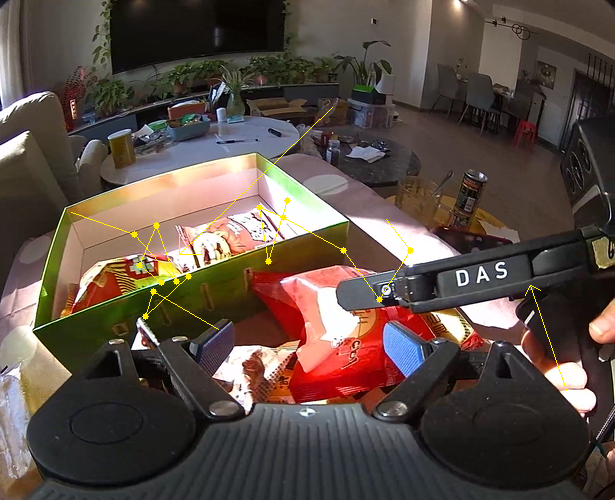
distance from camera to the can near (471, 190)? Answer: 47.5 cm
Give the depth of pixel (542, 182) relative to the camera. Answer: 224.2 cm
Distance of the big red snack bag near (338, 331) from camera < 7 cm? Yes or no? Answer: no
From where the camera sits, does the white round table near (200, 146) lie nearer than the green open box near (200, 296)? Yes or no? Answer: no
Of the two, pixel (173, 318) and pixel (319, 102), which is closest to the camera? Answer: pixel (173, 318)
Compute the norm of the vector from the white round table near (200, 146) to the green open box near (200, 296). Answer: 83.1 cm
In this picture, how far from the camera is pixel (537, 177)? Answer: 235.3 cm
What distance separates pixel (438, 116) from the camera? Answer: 361.2 cm
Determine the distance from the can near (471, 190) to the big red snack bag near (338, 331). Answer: 46.3 cm
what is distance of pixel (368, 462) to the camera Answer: 4.4 cm
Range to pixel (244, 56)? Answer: 206.0 cm
